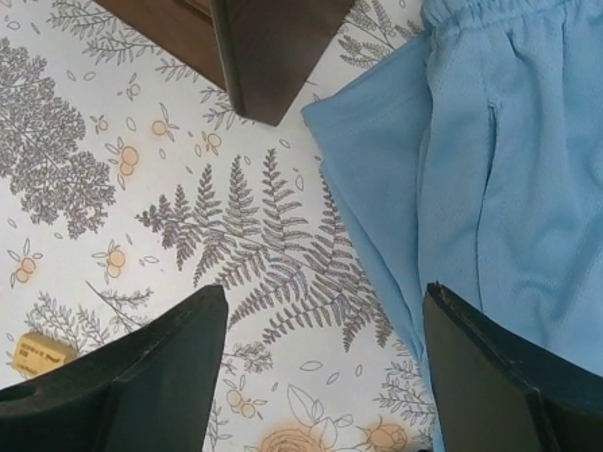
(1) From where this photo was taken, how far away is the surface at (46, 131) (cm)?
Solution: 32.0
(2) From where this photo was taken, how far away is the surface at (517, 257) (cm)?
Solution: 23.5
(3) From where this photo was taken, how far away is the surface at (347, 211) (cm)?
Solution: 26.7
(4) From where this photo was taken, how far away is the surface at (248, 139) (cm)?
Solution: 28.9
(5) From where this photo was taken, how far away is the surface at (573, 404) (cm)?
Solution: 6.5
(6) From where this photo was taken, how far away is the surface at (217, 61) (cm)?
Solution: 24.4
